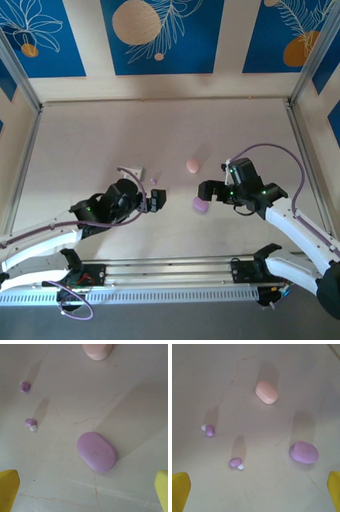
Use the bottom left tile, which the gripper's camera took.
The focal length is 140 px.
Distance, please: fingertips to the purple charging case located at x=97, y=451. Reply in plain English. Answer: The fingertips are 3 inches from the purple charging case located at x=97, y=451.
